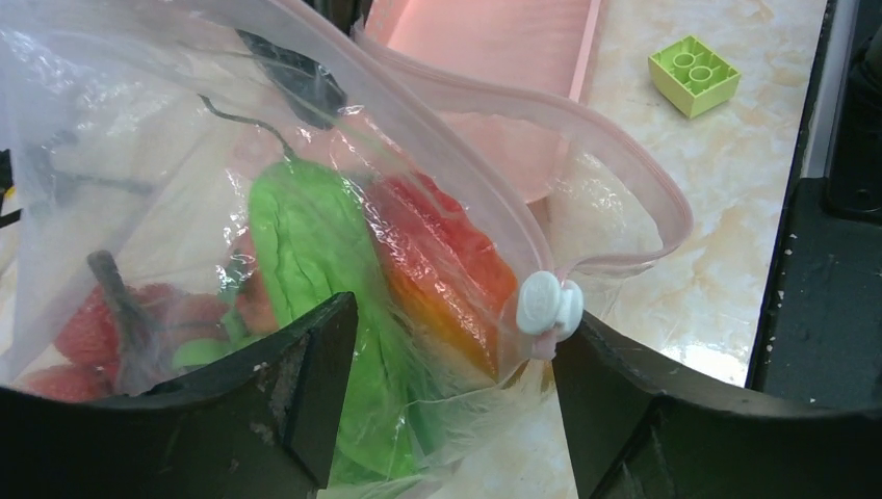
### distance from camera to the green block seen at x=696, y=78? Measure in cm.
28.8 centimeters from the camera.

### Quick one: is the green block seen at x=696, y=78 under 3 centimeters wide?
No

